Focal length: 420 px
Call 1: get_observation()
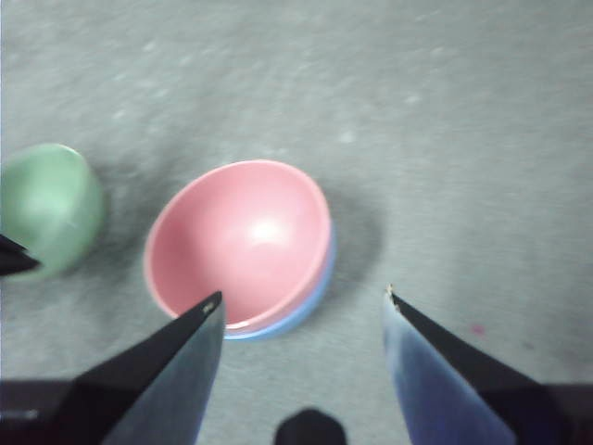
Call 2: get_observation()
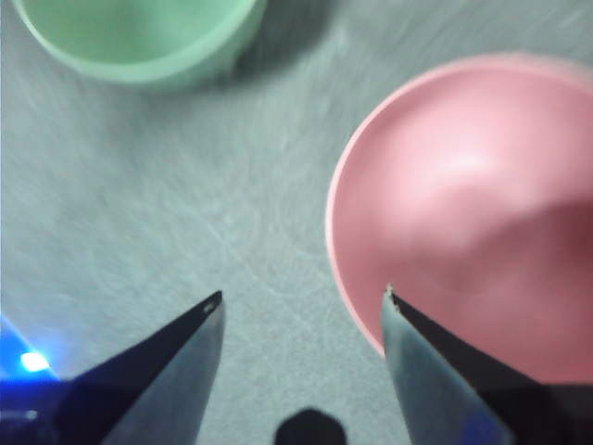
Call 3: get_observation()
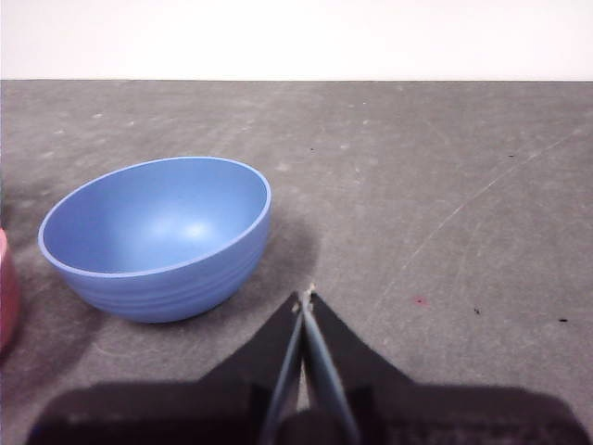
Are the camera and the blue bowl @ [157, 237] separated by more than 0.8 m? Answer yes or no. No
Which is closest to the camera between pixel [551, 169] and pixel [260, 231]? Looks like pixel [260, 231].
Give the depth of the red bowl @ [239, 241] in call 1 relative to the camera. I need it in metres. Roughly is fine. Close to 0.40 m.
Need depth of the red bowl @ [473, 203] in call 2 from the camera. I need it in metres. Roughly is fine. Approximately 0.25 m.
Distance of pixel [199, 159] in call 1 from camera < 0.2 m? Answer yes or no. No
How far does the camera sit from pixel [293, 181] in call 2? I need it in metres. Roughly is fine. Maybe 0.28 m.
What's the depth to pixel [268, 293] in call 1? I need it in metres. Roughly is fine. That's 0.38 m.
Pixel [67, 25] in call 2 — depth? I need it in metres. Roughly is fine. Roughly 0.26 m from the viewpoint.
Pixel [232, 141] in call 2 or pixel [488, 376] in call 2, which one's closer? That would be pixel [488, 376] in call 2.
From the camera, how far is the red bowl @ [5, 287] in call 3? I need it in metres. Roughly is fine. Close to 0.24 m.
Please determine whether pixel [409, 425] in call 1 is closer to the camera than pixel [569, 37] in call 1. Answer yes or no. Yes
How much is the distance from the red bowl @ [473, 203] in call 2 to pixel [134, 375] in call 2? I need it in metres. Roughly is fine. I get 0.22 m.
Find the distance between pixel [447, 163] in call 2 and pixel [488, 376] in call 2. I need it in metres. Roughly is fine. Estimated: 0.18 m.
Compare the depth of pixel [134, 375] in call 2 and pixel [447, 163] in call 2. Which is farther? pixel [447, 163] in call 2
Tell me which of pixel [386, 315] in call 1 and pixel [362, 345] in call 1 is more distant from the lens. That's pixel [362, 345] in call 1.
